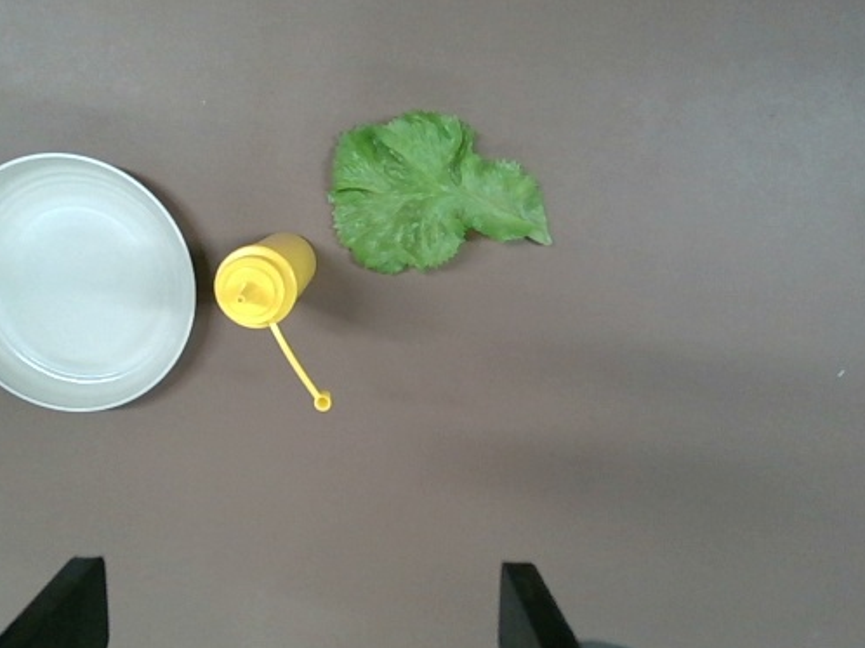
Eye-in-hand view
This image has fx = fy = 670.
### The yellow squeeze bottle, relative to the gripper: left side or right side?
left

### The leaf, relative to the gripper: left side or right side?
right

### In the wrist-mounted camera's picture, how far above or below the tool's aim does the leaf appear?
up 125 mm

### If the hand keeps moving straight where it points, how far until the fingertips are level with the yellow squeeze bottle?
218 mm

